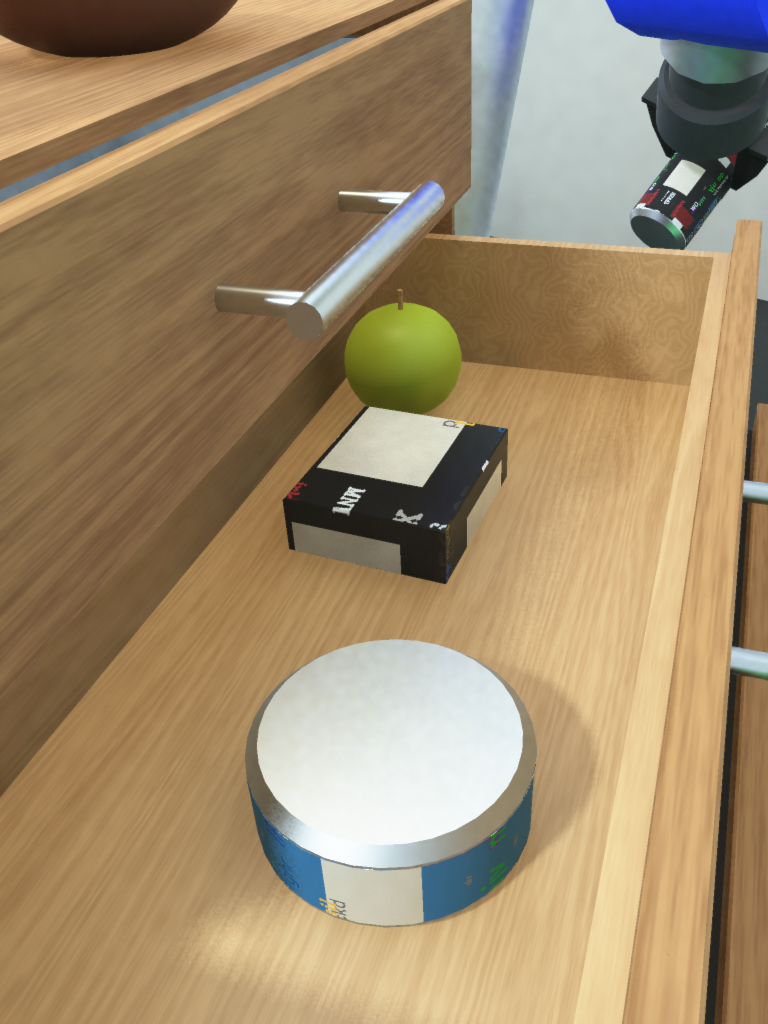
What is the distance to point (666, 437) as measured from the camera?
1.519 ft

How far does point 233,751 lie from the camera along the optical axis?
0.31 m

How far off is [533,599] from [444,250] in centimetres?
23.0

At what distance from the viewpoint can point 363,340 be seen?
46.4cm

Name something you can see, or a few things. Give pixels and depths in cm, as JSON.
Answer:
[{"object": "can", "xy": [392, 781], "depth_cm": 25.5}]

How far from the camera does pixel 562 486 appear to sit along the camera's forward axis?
0.43 metres

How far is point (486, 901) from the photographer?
10.32 inches

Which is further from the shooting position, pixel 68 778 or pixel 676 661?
pixel 68 778

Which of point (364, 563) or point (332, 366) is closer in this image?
point (364, 563)

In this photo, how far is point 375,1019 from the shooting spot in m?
0.24

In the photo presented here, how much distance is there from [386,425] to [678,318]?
0.17m

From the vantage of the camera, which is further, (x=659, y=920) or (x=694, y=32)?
(x=694, y=32)

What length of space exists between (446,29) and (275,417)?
192 millimetres

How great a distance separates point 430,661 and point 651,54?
3091 millimetres

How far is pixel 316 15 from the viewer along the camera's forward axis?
35.6 cm

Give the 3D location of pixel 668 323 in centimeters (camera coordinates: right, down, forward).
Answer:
(15.0, -10.0, 49.0)

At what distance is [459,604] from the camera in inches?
14.45

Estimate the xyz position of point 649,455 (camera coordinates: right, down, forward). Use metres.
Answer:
(0.129, -0.027, 0.450)
